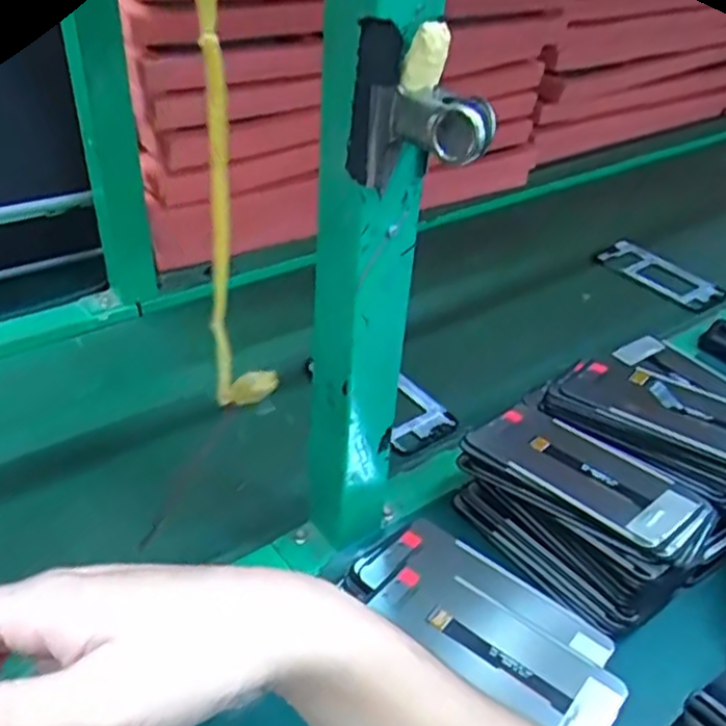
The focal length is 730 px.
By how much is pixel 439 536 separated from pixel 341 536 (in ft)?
0.238

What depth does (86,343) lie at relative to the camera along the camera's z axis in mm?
750

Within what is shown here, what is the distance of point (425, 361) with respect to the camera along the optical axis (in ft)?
3.795

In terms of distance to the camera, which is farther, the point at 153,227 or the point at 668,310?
the point at 668,310

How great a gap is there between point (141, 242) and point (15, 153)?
300 mm

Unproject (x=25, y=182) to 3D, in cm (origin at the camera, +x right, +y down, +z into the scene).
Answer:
(-43.8, -23.4, 94.1)

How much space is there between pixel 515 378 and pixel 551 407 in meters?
0.512

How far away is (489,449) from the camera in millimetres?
536

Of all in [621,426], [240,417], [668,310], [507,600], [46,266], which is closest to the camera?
[507,600]

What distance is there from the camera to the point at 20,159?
0.927 meters

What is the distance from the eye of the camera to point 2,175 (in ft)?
3.061

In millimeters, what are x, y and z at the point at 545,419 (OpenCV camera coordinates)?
(144, 45, 572)

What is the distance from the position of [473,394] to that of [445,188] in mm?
370

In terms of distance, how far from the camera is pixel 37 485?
22.67 inches

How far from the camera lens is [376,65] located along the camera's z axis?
32.5 cm

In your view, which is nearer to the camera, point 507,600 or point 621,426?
point 507,600

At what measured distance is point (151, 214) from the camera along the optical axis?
758mm

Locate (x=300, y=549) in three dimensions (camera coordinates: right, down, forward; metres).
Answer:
(-0.047, 0.141, 0.543)

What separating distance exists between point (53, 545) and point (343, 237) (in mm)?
353

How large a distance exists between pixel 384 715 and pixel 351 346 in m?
0.212

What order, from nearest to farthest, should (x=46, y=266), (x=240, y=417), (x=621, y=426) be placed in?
(x=621, y=426)
(x=240, y=417)
(x=46, y=266)

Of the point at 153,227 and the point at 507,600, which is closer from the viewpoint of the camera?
the point at 507,600

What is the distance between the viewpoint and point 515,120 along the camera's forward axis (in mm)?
1032
